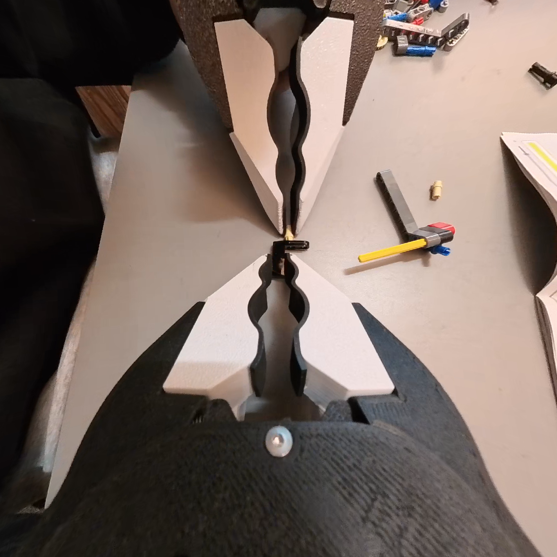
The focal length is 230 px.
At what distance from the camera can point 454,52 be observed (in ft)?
0.66

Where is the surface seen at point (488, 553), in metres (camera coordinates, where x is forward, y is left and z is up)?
(0.037, -0.033, -0.043)

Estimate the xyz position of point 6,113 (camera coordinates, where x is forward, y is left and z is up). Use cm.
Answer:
(17.7, 20.7, 12.5)

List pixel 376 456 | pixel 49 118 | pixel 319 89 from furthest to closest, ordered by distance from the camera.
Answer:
pixel 49 118
pixel 319 89
pixel 376 456

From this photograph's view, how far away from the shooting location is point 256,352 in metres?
0.07

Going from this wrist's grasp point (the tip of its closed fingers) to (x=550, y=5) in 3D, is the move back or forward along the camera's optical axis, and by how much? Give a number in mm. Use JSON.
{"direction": "forward", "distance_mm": 60}

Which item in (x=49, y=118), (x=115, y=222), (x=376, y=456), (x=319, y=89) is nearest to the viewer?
(x=376, y=456)

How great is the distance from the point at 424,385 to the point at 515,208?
17.4 cm

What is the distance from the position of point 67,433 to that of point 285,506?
157 mm

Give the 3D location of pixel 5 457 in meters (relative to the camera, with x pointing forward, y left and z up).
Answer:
(0.159, 0.186, -0.122)

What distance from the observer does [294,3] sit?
0.353ft

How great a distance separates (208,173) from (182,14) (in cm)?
8.4

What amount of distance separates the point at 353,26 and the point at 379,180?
8.6 cm

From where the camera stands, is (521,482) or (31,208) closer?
(521,482)

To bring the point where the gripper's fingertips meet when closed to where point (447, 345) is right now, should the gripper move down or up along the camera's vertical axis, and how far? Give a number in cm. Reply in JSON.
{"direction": "down", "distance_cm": 5.4}

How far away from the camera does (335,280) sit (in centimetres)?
15.1

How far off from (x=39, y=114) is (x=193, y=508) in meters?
0.29

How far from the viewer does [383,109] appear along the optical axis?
7.36 inches

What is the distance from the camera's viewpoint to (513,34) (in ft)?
0.67

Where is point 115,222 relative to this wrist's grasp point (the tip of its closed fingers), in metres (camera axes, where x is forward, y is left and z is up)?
(0.014, 0.116, 0.025)

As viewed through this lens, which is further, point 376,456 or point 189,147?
point 189,147

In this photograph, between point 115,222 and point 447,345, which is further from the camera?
point 115,222

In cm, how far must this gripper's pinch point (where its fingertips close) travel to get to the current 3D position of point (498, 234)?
14.8

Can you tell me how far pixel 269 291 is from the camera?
150 mm

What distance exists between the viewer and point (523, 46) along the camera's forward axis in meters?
0.20

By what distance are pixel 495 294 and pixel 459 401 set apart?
0.228 feet

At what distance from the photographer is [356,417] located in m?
0.06
